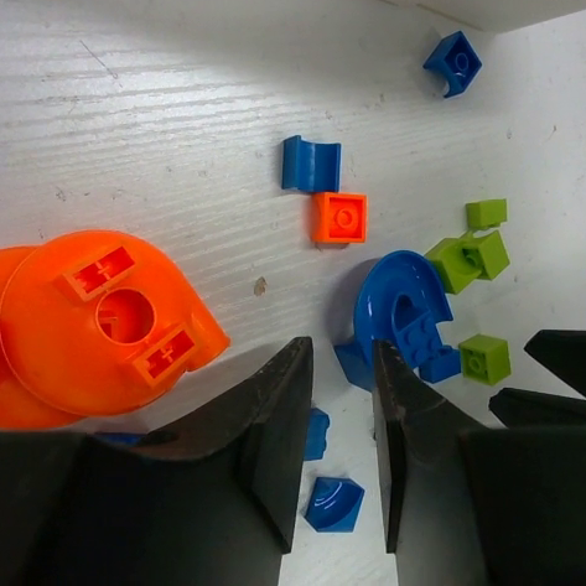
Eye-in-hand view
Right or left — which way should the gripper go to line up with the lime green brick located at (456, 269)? Right.
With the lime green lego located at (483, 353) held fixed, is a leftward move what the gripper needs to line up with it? No.
